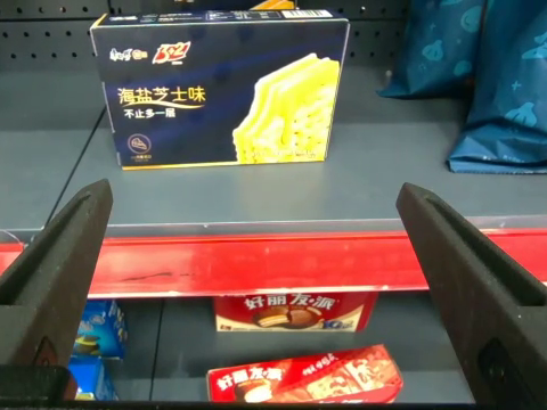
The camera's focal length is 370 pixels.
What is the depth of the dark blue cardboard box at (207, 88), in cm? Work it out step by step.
Actual size: about 17.4 cm
Edge pixels: (105, 92), (337, 84)
Apparent size = sqrt((337 - 105)^2 + (92 - 84)^2) = 232 px
Depth = focal length * actual size / apparent size = 370 * 17.4 / 232 = 27.7 cm
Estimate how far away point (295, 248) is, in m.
0.249
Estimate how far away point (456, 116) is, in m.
0.367
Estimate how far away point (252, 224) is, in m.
0.248
